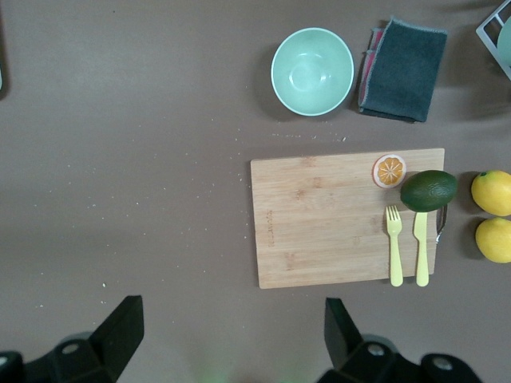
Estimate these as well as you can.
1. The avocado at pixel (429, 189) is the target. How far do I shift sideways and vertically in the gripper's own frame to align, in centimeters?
It's 27.7 centimeters right and 2.9 centimeters up in the gripper's frame.
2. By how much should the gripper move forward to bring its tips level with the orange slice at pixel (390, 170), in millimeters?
Around 357 millimeters forward.
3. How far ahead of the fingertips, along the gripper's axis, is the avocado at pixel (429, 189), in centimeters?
Something like 30.9 centimeters.
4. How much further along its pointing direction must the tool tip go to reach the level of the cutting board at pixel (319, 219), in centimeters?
36.9 centimeters more.
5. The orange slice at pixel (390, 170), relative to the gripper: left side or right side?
That's right.
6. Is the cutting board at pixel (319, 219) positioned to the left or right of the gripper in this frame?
That's right.
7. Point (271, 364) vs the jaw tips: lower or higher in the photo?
In the photo, point (271, 364) appears lower than the jaw tips.
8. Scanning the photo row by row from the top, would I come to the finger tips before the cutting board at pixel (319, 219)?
No.
